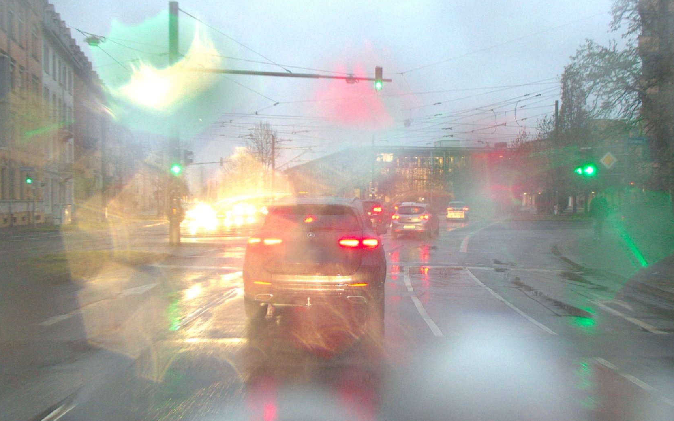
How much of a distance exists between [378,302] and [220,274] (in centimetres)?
187

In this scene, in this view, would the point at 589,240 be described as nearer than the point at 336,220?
No

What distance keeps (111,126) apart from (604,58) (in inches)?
1431

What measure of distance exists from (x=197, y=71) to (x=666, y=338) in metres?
18.1

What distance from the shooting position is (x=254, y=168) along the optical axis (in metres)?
7.63

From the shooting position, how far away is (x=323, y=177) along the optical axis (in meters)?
7.65

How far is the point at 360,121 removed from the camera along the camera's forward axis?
7.67 metres

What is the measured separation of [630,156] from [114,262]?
16.0m

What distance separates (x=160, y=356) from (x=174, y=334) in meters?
0.76

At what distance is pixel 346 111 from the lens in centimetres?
762

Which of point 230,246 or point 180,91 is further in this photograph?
point 180,91

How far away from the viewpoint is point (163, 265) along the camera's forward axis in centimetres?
1566

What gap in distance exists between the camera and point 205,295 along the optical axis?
24.5ft

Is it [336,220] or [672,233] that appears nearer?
[336,220]

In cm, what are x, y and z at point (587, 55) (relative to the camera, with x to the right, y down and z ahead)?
(918, -544, 2416)

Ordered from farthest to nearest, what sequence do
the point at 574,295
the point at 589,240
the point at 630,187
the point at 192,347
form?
the point at 589,240 > the point at 630,187 > the point at 574,295 > the point at 192,347

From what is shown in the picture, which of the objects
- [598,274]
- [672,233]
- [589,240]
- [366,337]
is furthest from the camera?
[589,240]

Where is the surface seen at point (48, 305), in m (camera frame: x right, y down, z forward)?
(-4.22, 1.33, 9.49)

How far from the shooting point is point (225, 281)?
757cm

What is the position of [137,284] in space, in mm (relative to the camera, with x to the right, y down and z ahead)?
(-3716, 1314, 12122)

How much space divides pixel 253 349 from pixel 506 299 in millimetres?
5094

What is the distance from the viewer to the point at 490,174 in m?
71.8

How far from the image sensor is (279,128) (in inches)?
301
